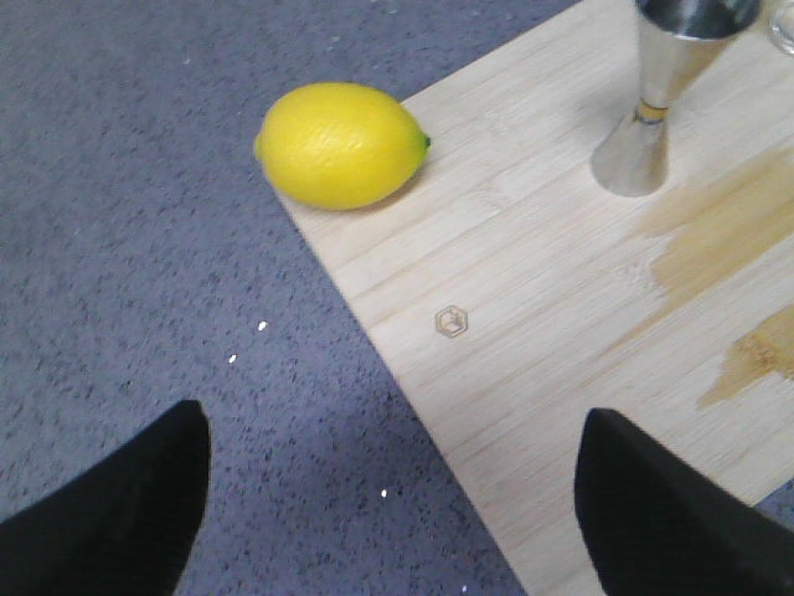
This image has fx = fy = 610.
Measure how far the tall shiny steel hourglass-shaped jigger is from the gripper's fingertips. Use millimetres. Roughly is fine. Just the number. Answer: 206
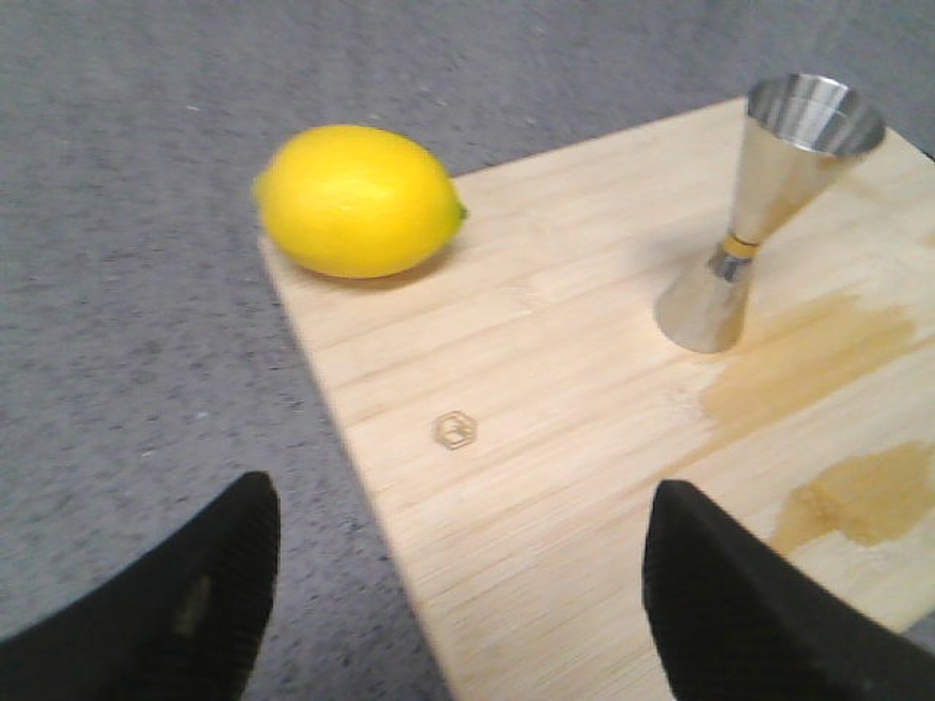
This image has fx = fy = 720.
Measure how far the tall shiny steel hourglass-shaped jigger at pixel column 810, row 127 is from the gripper's fingertips. Use millimetres. Roughly is fine. Just the number. Answer: 216
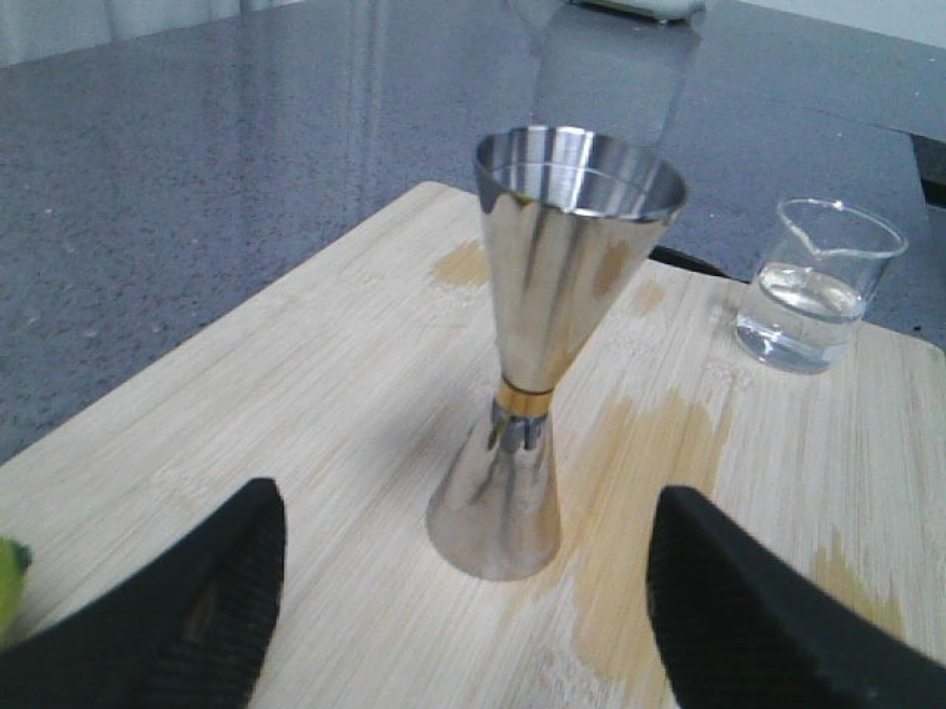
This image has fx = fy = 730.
Measure how far the tall shiny steel hourglass-shaped jigger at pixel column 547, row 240 is from the gripper's fingertips. Use millimetres. Roughly is fine. Just the number. Answer: 62
